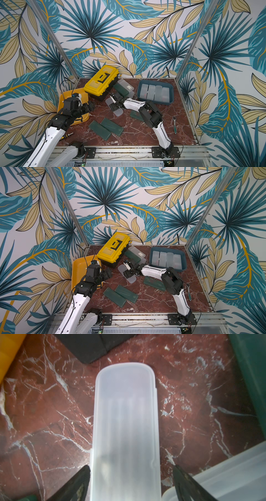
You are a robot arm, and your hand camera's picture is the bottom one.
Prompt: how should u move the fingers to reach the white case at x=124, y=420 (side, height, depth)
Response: 8mm left, 28mm up, 45mm forward

